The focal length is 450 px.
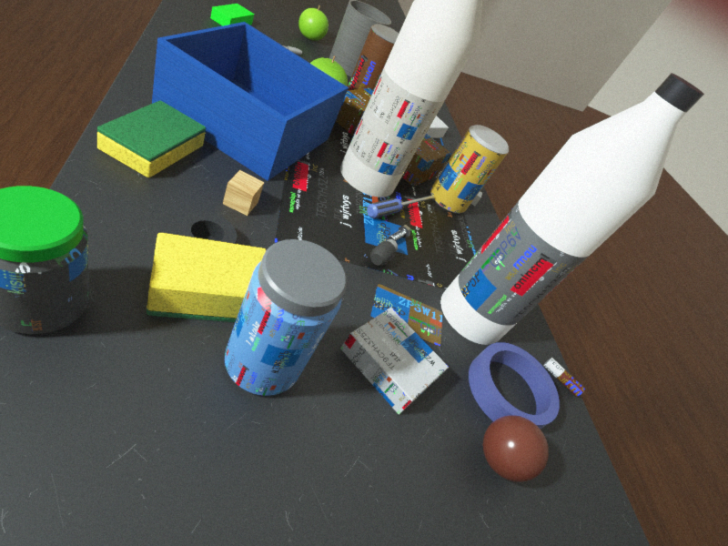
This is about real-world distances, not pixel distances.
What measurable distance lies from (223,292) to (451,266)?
0.332 m

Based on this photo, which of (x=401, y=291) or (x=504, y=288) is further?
(x=401, y=291)

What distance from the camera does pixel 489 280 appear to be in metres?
0.478

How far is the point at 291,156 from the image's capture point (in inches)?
23.55

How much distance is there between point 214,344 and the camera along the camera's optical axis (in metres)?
0.391

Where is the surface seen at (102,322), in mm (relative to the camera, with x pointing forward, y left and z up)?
(364, 212, -40)

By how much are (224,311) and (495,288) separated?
275 millimetres

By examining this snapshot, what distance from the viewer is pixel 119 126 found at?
0.486 metres

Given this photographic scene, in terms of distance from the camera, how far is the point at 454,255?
630 millimetres

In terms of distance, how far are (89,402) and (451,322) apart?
0.366m

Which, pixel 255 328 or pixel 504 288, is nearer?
pixel 255 328

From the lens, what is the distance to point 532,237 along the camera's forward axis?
43.1 cm

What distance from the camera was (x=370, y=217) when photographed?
609mm

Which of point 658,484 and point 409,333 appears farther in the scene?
point 658,484

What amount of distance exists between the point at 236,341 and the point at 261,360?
0.028 metres

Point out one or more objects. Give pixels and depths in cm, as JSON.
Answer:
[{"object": "bottle", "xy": [567, 214], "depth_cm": 40.4}, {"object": "plug", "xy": [384, 252], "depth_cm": 53.3}, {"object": "battery", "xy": [564, 377], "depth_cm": 53.2}, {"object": "screwdriver", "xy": [389, 207], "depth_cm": 61.3}]

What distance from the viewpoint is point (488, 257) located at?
0.478m

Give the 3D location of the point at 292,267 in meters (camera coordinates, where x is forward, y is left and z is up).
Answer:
(0.310, 0.049, 0.004)
